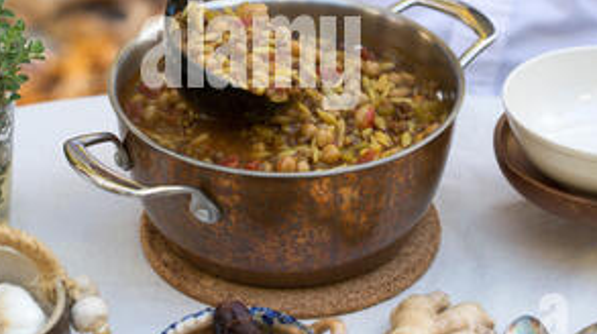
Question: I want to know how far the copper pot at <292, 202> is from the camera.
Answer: Somewhere near 103.9 cm.

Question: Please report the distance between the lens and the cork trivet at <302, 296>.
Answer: Somewhere near 110.9 cm.

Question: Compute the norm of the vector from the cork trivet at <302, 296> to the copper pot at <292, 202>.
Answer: I get 9.8 cm.

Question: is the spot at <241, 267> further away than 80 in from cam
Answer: nope

